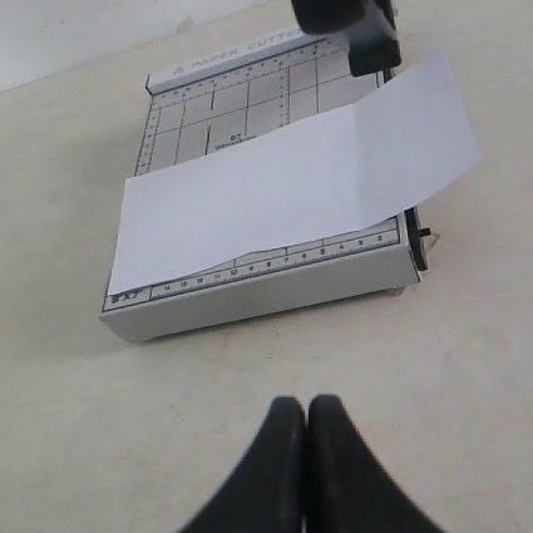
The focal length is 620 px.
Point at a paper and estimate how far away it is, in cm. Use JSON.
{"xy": [335, 172], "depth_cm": 35.1}
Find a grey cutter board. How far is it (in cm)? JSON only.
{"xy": [205, 116], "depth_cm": 43.2}
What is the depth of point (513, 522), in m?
0.25
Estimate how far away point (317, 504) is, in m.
0.09
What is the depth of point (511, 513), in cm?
25.1
